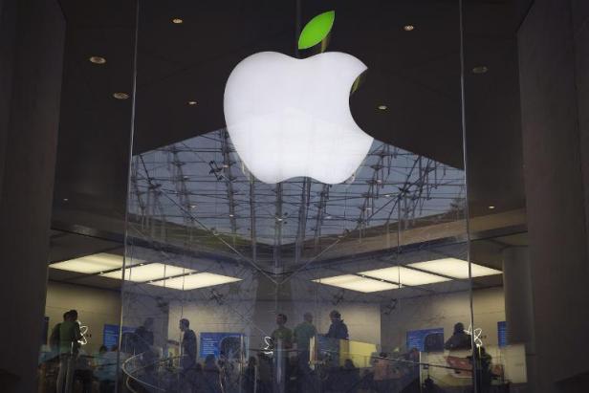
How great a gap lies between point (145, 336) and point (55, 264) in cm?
1606

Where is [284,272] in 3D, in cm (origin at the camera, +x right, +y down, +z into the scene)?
(-11, 80, 881)

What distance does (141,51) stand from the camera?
11055 millimetres

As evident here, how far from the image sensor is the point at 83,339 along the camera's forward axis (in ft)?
45.1

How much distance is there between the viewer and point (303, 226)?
346 inches

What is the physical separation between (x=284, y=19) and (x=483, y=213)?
11.7 metres

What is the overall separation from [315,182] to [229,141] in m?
1.05

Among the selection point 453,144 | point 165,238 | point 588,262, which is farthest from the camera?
point 453,144

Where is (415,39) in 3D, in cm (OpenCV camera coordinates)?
(155, -200, 1062)

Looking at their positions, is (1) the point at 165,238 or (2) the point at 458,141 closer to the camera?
(1) the point at 165,238

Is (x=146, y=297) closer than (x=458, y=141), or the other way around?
(x=146, y=297)

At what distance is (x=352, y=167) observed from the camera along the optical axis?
897 centimetres

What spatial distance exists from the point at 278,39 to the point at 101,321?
20.0m

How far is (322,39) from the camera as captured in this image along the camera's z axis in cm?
937

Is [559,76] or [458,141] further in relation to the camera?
[458,141]

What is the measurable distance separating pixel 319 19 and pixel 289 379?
4.01 meters

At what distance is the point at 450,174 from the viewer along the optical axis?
9.98m

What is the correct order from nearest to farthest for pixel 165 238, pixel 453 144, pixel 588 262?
pixel 588 262, pixel 165 238, pixel 453 144

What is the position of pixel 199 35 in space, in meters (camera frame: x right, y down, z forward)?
(-1.22, -2.06, 10.69)

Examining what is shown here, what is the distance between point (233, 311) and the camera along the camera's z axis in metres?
8.69

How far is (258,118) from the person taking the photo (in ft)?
29.2

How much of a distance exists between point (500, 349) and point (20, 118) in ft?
31.5

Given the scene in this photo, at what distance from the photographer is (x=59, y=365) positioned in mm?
11570
